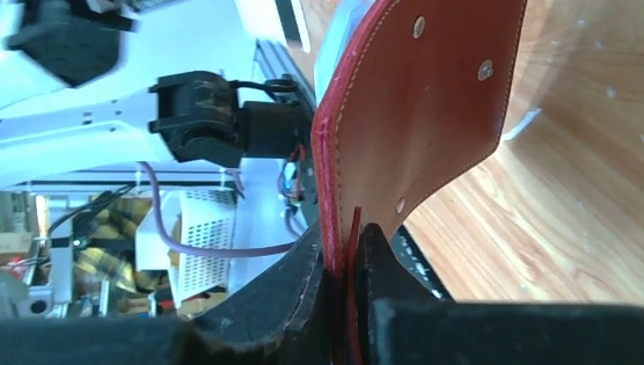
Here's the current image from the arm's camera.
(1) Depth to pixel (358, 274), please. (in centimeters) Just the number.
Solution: 10.1
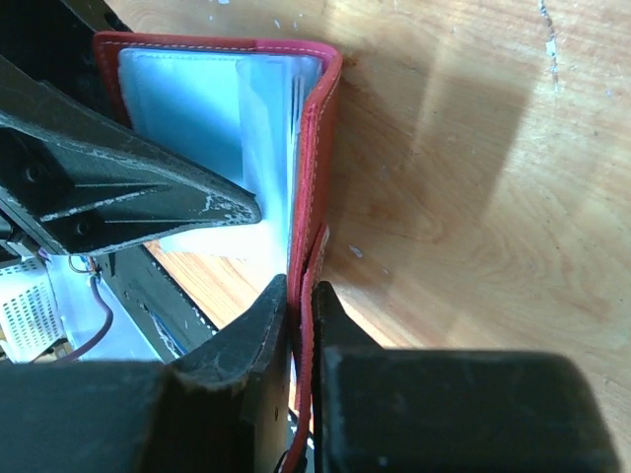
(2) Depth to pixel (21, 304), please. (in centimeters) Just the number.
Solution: 79.5
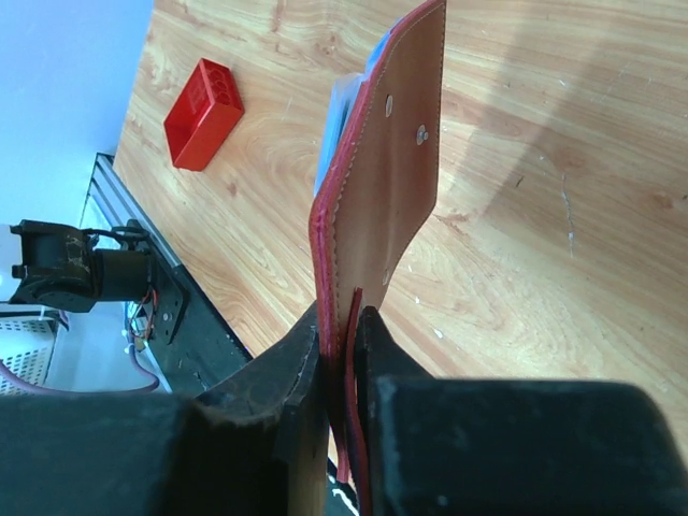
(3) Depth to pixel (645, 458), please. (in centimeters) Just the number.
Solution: 3.0
